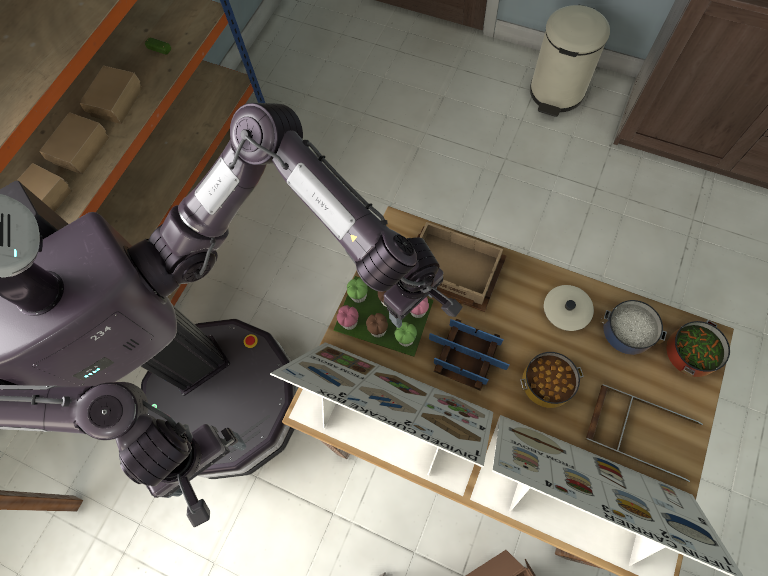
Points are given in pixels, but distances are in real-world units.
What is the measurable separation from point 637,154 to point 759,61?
0.63m

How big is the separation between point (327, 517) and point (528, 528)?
3.159ft

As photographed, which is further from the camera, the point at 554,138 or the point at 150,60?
the point at 554,138

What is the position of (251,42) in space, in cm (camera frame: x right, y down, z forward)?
(-65.1, -120.7, 278.1)

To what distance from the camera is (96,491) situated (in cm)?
202.1

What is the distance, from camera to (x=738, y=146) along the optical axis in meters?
2.18

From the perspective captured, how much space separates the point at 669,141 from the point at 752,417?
43.64 inches

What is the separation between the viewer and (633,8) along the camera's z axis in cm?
232.6

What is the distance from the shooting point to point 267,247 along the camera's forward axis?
236.0 cm

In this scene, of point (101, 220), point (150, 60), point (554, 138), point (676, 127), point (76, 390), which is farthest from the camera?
point (554, 138)

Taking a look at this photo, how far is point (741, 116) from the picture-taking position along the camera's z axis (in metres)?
2.06

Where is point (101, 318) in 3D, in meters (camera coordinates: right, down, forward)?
(-0.479, 0.052, 0.960)

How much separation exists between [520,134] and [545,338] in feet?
4.74

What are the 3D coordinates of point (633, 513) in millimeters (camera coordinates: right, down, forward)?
(438, 396, 994)

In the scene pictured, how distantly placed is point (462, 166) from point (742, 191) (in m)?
1.16

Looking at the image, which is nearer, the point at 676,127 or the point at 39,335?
the point at 39,335

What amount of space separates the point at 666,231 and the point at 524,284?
1237 millimetres

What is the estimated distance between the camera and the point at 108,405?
0.69 meters

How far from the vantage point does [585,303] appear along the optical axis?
4.405ft

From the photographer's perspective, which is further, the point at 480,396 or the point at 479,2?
the point at 479,2

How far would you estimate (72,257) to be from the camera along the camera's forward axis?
967mm

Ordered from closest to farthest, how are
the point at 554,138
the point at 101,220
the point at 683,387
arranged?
the point at 101,220, the point at 683,387, the point at 554,138

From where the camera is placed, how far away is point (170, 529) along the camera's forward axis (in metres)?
1.96
